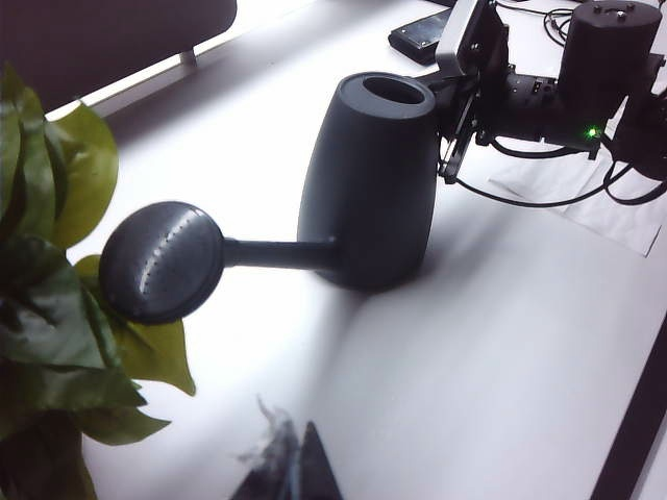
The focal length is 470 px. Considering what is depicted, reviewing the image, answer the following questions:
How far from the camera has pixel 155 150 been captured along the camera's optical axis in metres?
0.59

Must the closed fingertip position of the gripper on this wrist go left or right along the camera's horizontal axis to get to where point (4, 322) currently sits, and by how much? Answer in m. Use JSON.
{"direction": "left", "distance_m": 0.113}

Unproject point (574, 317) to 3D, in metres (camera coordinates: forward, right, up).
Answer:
(0.450, 0.220, -0.062)

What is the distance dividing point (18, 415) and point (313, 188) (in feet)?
0.94

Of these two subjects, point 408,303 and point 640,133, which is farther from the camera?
point 408,303

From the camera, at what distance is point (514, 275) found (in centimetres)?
48.0

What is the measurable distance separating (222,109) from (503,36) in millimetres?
385

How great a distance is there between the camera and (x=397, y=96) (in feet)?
1.32

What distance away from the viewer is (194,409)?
38.1 cm

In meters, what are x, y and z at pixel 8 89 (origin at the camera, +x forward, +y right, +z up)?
(0.198, -0.139, 0.068)

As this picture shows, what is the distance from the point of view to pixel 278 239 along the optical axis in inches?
19.78

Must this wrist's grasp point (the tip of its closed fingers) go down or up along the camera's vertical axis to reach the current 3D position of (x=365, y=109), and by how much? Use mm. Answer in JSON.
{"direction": "up", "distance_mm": 145}

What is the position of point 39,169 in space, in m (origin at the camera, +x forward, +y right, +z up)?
(0.187, -0.119, 0.032)

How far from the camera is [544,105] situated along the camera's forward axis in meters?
0.40

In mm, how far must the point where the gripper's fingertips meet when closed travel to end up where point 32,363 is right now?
122

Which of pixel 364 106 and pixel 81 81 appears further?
pixel 81 81

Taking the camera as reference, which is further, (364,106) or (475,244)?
(475,244)

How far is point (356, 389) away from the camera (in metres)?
0.40

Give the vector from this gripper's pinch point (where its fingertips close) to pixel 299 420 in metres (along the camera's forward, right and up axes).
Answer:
(0.283, -0.025, -0.097)

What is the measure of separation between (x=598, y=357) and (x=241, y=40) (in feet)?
2.25

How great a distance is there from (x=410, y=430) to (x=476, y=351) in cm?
9.7

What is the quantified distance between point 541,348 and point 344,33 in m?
0.62

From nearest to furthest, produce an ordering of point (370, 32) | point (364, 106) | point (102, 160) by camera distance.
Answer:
point (102, 160) → point (364, 106) → point (370, 32)

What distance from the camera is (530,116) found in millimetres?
412

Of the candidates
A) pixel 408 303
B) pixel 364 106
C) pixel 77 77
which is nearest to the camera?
pixel 364 106

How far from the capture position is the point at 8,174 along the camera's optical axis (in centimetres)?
18.3

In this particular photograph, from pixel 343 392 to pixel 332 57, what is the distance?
55.3 cm
